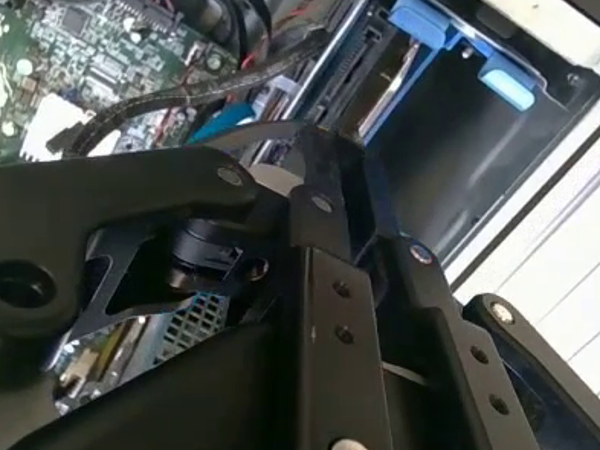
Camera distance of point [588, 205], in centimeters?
34.9
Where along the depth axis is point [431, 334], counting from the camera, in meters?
0.099
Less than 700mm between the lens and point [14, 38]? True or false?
True.
